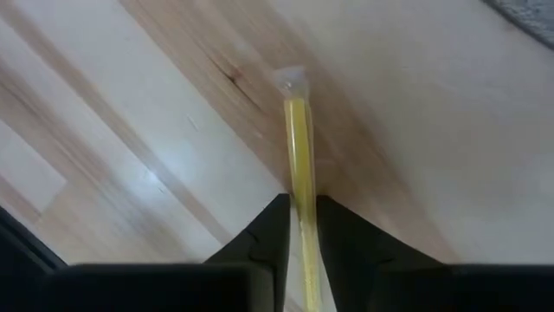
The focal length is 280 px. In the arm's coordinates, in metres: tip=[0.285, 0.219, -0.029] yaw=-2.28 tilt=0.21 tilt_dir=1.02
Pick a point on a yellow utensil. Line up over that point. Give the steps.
Yellow utensil: pixel (299, 148)
Spot straight below the gripper: (305, 205)
Error right in the image ≈ -0.001 m
Error up in the image ≈ 0.028 m
Image right, in the arm's axes = (cos(yaw), sin(yaw)) = (cos(-2.28), sin(-2.28)) = (-0.651, -0.759)
Image up, in the arm's axes = (-sin(yaw), cos(yaw)) = (0.759, -0.651)
Move = error right · image right + error up · image up = -0.001 · (-0.651, -0.759) + 0.028 · (0.759, -0.651) = (0.022, -0.017) m
New position = tip + move = (0.285, 0.219) + (0.022, -0.017) = (0.307, 0.202) m
Length of the move = √(0.022² + (-0.017)²) = 0.028 m
Lined up to begin with (within 0.02 m)? 0.028 ≥ 0.02, so no
